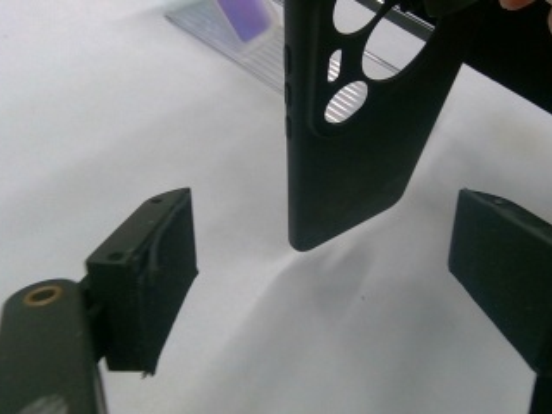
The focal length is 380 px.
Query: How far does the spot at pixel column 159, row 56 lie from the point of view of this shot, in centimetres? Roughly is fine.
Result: 32 centimetres
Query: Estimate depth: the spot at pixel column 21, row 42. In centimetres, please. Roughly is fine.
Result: 30 centimetres
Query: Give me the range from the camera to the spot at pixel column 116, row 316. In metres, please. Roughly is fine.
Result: 0.07 metres
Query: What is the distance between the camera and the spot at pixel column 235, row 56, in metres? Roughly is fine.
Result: 0.35 metres
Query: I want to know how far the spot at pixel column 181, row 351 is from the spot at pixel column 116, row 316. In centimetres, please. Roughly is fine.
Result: 13 centimetres
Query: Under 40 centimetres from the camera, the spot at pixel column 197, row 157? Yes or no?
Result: yes
